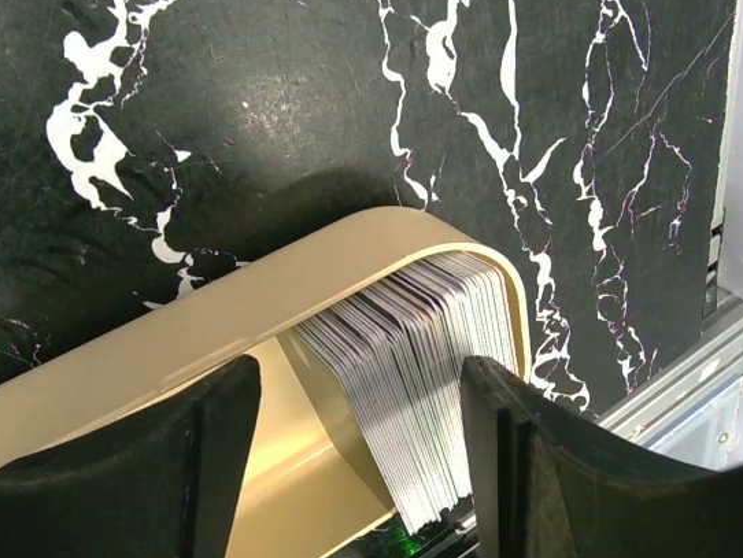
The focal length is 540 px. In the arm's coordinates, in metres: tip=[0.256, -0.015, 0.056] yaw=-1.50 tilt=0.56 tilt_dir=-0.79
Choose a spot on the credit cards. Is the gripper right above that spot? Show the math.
Credit cards: at (422, 368)
Going straight down, the gripper lands at: (359, 364)
Error right in the picture ≈ 0.013 m
Error up in the picture ≈ 0.003 m
Picture right, in the arm's axes = (cos(yaw), sin(yaw)) = (cos(-1.50), sin(-1.50)) = (0.071, -0.997)
Picture up, in the arm's axes = (-sin(yaw), cos(yaw)) = (0.997, 0.071)
Move = error right × picture right + error up × picture up = 0.013 × (0.071, -0.997) + 0.003 × (0.997, 0.071) = (0.004, -0.013) m
Target = tip + move = (0.256, -0.015) + (0.004, -0.013) = (0.260, -0.028) m
Distance to move = √(0.004² + (-0.013)²) = 0.014 m
Lined up (within 0.02 m)? 0.014 < 0.02, so yes
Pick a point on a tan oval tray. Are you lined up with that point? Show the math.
Tan oval tray: at (225, 326)
Going straight down, the gripper lands at: (359, 364)
Error right in the picture ≈ -0.032 m
Error up in the picture ≈ 0.014 m
Picture right, in the arm's axes = (cos(yaw), sin(yaw)) = (cos(-1.50), sin(-1.50)) = (0.071, -0.997)
Picture up, in the arm's axes = (-sin(yaw), cos(yaw)) = (0.997, 0.071)
Move = error right × picture right + error up × picture up = -0.032 × (0.071, -0.997) + 0.014 × (0.997, 0.071) = (0.012, 0.033) m
Target = tip + move = (0.256, -0.015) + (0.012, 0.033) = (0.268, 0.018) m
Distance to move = √(0.012² + 0.033²) = 0.035 m
Lined up (within 0.02 m)? 0.035 ≥ 0.02, so no
